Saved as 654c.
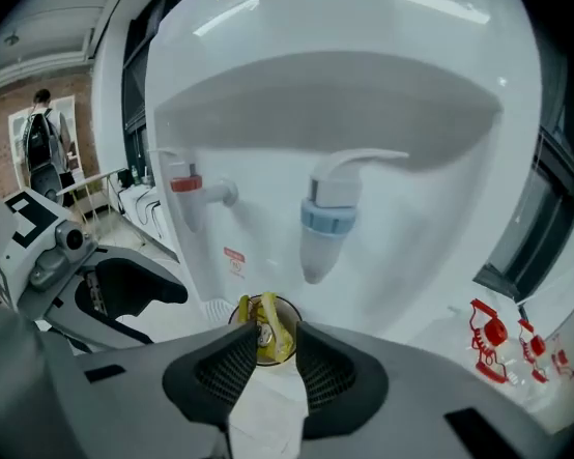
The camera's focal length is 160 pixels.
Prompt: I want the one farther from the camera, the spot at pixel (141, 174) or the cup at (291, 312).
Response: That would be the spot at pixel (141, 174).

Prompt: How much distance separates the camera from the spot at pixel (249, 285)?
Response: Its depth is about 21 centimeters.

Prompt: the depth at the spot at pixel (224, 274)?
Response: It's 22 centimeters away.

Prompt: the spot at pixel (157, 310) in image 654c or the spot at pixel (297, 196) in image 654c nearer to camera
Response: It looks like the spot at pixel (297, 196) in image 654c is nearer.

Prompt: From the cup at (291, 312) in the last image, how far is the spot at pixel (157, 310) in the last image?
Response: I get 99 centimeters.

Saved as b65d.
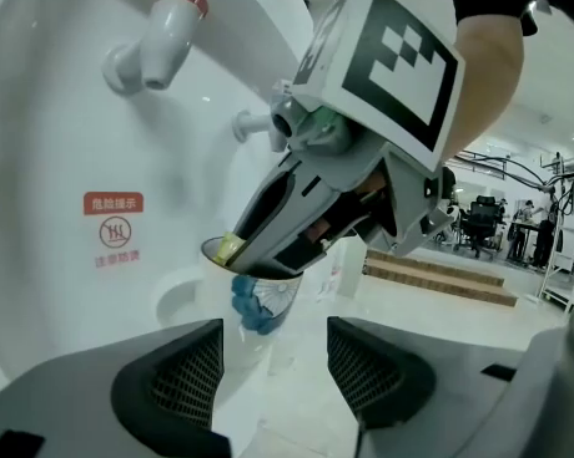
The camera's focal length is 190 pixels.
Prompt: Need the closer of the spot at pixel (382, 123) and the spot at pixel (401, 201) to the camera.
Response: The spot at pixel (382, 123) is closer.

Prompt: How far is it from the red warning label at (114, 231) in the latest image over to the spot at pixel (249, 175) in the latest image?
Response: Somewhere around 14 centimeters.

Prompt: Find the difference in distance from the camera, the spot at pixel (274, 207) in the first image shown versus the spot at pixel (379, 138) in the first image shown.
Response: The spot at pixel (274, 207) in the first image shown is 6 centimeters farther back.

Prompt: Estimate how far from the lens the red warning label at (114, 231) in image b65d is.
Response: The camera is 9 centimeters from the red warning label at (114, 231) in image b65d.

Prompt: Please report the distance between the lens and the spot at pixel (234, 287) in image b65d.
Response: Around 11 centimeters.

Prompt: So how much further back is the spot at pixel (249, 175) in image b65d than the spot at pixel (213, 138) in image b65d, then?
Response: 5 centimeters behind.

